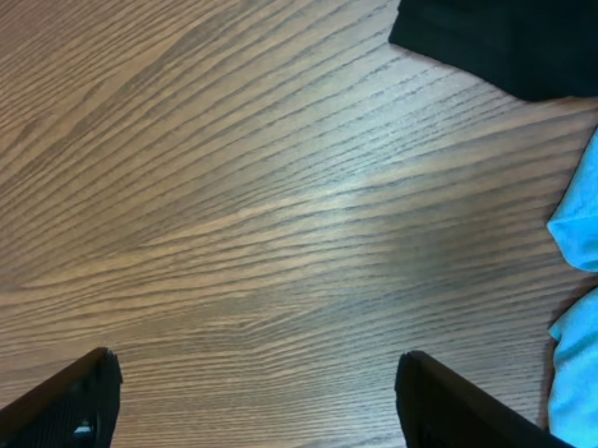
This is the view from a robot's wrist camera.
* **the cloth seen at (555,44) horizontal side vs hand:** Right.
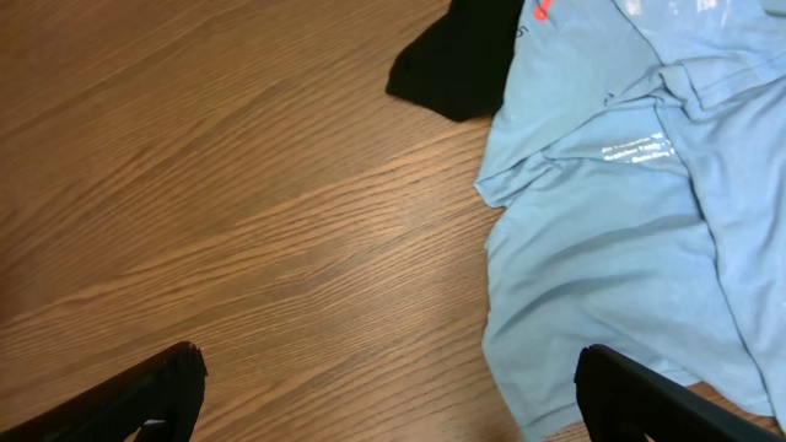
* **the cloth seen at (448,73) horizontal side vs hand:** Right.
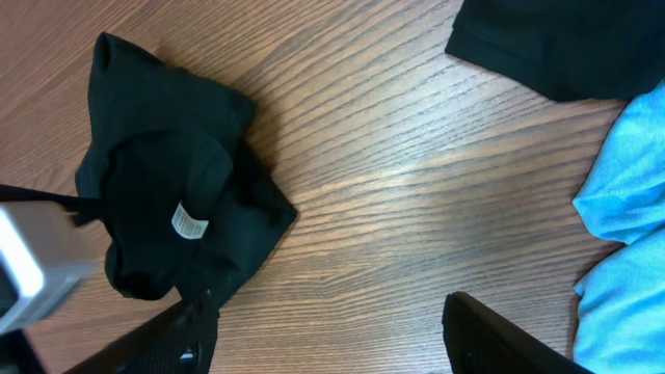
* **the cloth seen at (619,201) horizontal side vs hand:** Right.
